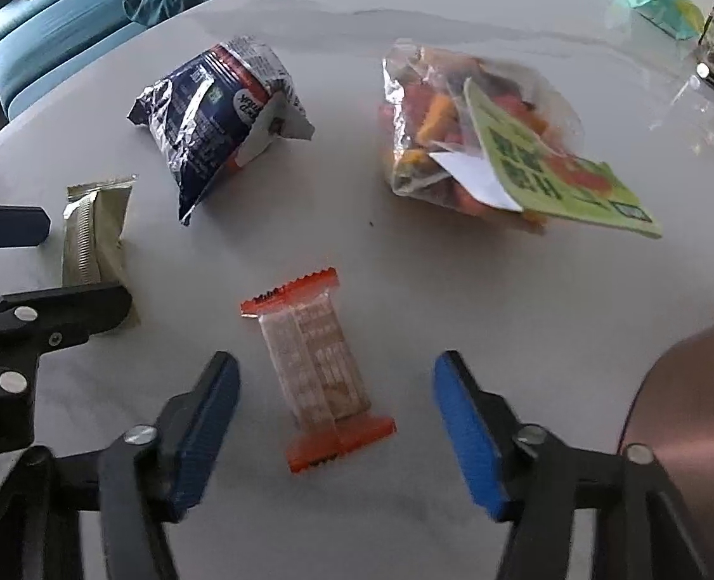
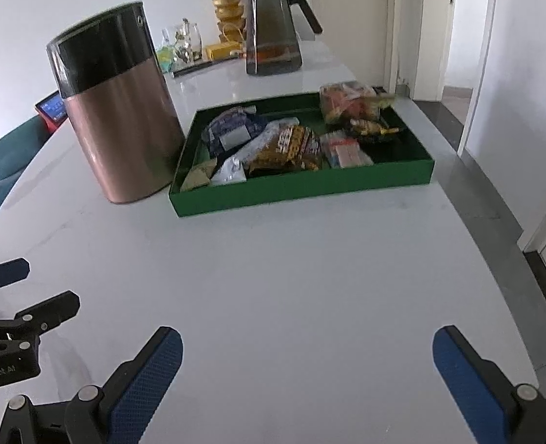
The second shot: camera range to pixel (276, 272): 260 millimetres.
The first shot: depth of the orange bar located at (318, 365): 117 millimetres.
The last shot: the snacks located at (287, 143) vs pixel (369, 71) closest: The snacks located at (287, 143).
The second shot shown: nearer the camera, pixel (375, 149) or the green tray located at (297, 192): The green tray located at (297, 192).
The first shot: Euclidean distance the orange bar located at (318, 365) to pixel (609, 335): 124 millimetres.
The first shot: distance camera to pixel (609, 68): 235 millimetres.
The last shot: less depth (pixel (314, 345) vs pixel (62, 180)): Pixel (314, 345).
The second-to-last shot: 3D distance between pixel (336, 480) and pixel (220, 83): 149 millimetres.
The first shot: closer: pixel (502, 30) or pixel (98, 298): Pixel (98, 298).
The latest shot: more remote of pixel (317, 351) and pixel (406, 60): Pixel (406, 60).
